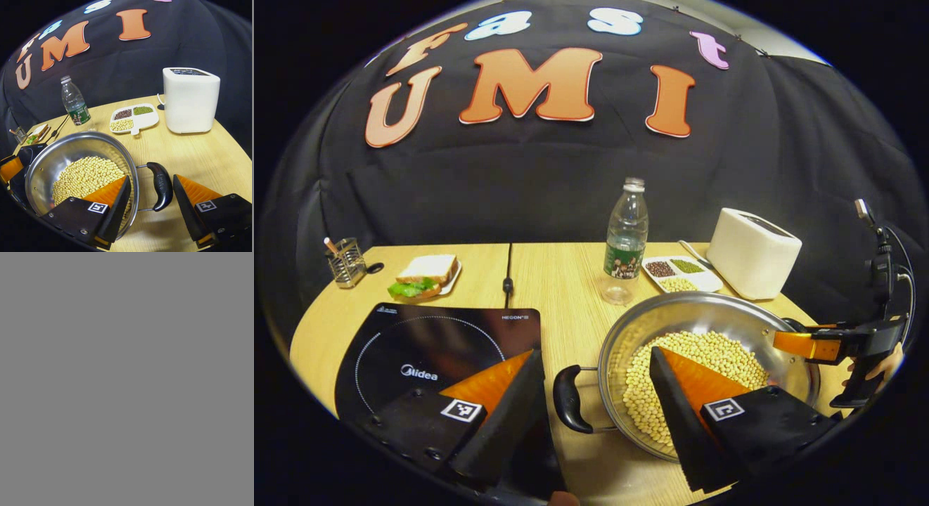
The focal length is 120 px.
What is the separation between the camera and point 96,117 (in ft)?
1.499

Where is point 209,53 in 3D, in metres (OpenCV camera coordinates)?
(0.442, -0.490, 0.373)

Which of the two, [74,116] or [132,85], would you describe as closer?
[74,116]

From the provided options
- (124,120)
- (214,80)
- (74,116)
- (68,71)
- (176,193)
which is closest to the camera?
(176,193)

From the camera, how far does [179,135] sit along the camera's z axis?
0.250 meters

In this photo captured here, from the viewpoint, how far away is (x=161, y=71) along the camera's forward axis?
51.2 centimetres

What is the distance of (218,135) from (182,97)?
0.476 feet

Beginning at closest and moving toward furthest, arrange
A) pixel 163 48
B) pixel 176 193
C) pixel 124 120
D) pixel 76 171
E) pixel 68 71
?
pixel 176 193, pixel 76 171, pixel 124 120, pixel 163 48, pixel 68 71

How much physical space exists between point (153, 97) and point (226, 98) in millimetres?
445

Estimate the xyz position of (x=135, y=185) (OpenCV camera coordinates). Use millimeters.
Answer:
(8, 80, 115)

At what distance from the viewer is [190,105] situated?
0.193 meters

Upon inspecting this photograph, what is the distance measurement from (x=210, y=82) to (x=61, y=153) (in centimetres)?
37.2

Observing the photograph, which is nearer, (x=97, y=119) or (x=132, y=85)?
(x=97, y=119)

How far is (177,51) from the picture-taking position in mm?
423

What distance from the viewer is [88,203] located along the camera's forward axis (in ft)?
0.232

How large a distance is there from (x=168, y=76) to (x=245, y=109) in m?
0.544

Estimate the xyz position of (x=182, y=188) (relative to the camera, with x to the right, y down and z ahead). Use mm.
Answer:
(57, 79, 93)

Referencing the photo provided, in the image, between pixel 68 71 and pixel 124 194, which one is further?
pixel 68 71

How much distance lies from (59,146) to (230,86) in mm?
797

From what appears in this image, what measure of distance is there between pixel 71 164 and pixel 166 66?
632 millimetres

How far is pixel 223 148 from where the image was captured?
0.554 ft

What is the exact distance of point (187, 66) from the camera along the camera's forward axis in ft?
1.537

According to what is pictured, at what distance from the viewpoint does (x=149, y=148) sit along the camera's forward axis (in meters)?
0.245
